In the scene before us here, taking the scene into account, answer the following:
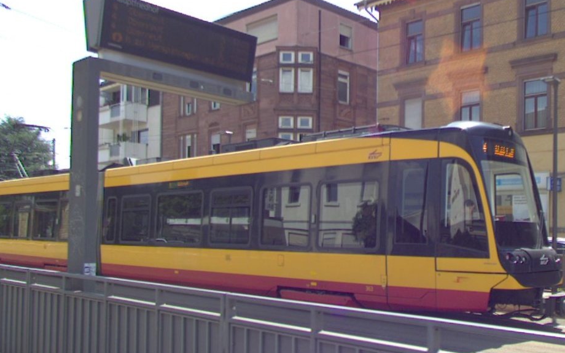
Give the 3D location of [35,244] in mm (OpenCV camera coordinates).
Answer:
(-8077, 2197, 21211)

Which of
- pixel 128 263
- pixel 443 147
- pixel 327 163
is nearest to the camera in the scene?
pixel 443 147

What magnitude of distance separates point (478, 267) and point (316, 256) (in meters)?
3.29

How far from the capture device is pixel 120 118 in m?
45.4

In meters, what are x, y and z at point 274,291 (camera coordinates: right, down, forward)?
(-0.15, 2.24, 12.31)

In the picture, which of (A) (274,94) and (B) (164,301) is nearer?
(B) (164,301)

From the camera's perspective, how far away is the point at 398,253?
9.98 m

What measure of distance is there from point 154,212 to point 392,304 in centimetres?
759

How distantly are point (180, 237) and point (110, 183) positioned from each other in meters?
2.71

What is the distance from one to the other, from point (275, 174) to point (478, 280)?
507 cm

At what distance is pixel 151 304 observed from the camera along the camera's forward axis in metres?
13.7

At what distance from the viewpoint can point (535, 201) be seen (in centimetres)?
1057

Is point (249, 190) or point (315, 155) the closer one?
point (315, 155)

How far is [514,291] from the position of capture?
879 centimetres

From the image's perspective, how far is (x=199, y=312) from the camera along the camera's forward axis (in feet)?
40.1

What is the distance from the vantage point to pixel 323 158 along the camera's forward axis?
11.6m

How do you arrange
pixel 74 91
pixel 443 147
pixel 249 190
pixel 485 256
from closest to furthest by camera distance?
pixel 74 91, pixel 485 256, pixel 443 147, pixel 249 190

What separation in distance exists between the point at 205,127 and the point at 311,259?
2998 centimetres

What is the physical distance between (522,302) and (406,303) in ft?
6.26

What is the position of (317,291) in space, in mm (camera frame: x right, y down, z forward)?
(659, 2100, 11412)

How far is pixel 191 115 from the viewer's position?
4203 centimetres

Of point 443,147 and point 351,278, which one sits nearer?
point 443,147

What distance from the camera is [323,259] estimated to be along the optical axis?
11321mm
